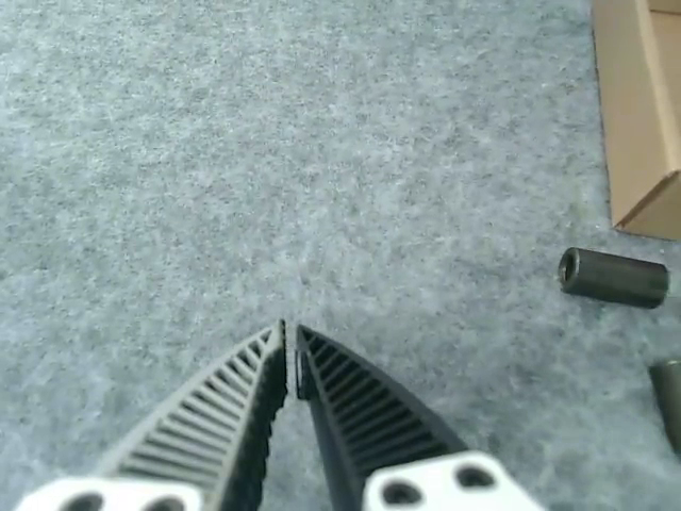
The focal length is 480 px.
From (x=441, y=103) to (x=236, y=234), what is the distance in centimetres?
11.7

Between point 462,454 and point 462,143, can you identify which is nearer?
point 462,454

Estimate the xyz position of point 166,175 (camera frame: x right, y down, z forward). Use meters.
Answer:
(-0.078, -0.038, 0.216)

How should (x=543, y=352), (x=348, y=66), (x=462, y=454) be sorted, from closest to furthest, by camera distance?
(x=462, y=454) → (x=543, y=352) → (x=348, y=66)

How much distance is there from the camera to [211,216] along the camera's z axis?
0.206m

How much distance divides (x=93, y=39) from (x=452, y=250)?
223mm

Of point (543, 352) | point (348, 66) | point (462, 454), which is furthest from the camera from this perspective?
point (348, 66)

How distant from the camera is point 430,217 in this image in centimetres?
20.3

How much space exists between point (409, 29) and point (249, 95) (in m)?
0.093

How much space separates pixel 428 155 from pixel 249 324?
0.109 m

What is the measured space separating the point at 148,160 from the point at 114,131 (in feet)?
0.087

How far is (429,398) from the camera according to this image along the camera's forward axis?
6.66 inches

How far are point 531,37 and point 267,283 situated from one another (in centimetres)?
18.7

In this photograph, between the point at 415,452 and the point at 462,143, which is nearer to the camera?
the point at 415,452

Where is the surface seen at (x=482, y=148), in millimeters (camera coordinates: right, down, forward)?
(65, -51, 219)

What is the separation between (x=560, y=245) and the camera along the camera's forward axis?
19.5 centimetres

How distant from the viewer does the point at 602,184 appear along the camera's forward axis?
20.7 cm

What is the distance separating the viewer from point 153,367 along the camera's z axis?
6.98 inches

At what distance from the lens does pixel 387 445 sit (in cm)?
8.9

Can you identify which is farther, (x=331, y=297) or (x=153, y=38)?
(x=153, y=38)

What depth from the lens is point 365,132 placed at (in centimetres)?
22.5

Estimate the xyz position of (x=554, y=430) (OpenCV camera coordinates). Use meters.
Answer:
(0.073, 0.058, 0.164)

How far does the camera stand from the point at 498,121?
22.5 cm
